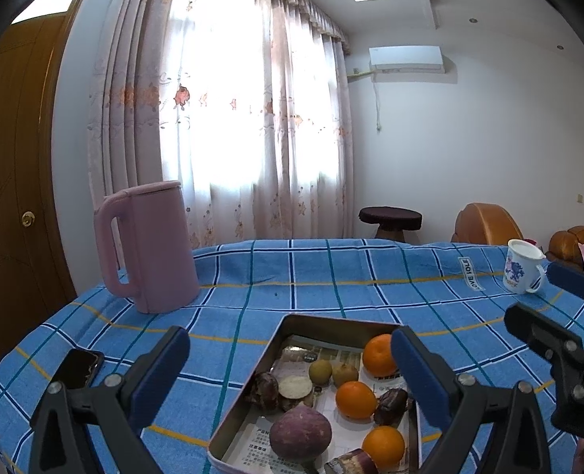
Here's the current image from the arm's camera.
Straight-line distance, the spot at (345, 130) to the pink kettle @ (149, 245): 7.8 feet.
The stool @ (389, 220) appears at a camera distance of 6.5 feet.
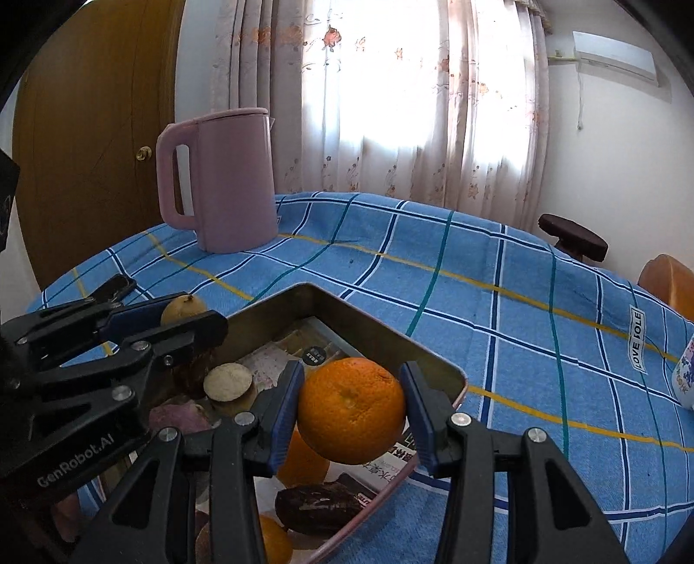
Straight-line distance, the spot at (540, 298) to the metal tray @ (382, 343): 0.7 feet.
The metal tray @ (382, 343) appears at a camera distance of 0.6 feet.
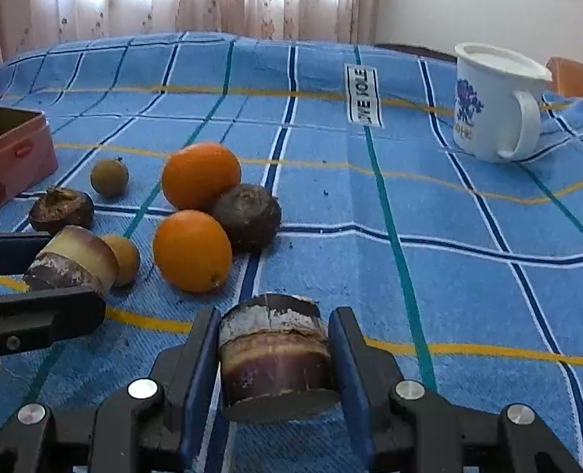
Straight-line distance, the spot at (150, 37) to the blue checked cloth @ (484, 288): 1.6 feet.
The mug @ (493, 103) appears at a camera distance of 0.9 feet.
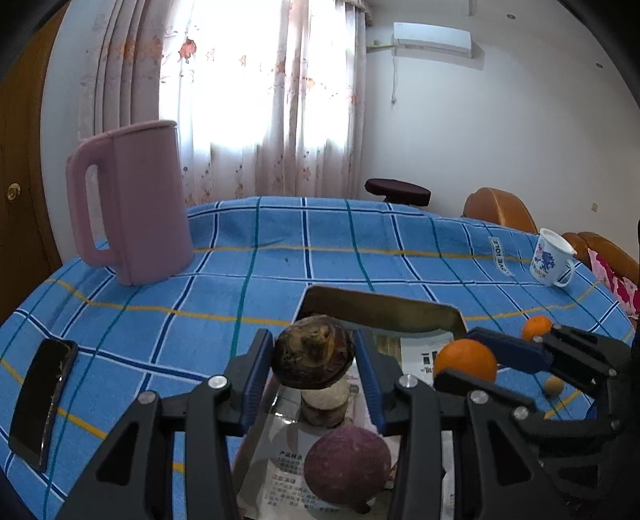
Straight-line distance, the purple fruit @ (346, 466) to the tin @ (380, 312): 0.5 feet.
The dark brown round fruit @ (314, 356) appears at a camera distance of 0.3 feet.
